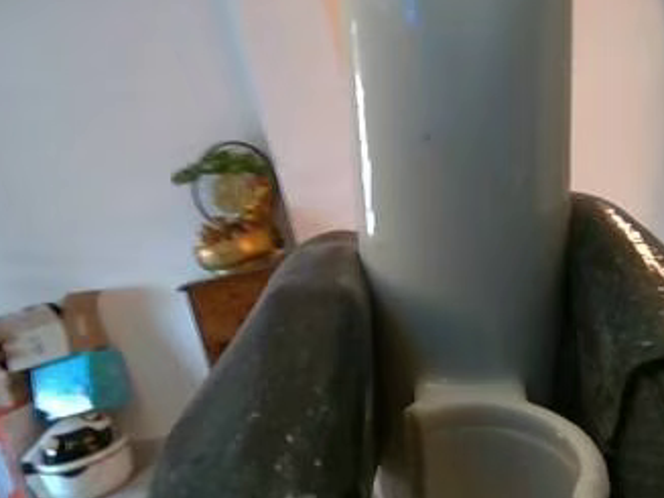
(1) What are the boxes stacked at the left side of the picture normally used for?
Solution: Boxes are normally used for storing or carrying things.
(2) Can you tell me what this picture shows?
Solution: Two dark gripper fingers are on either side of a glossy pale object, with a wooden piece of furniture holding a golden ornament and a pile of boxes and other items against a pale wall behind.
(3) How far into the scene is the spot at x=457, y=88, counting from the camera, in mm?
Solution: approx. 73 mm
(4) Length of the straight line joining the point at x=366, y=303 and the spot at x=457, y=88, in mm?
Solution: approx. 22 mm
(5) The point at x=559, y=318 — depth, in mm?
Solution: approx. 80 mm
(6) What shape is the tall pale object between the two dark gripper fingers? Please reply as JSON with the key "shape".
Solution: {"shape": "cylindrical"}
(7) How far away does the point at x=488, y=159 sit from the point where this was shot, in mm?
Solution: approx. 74 mm
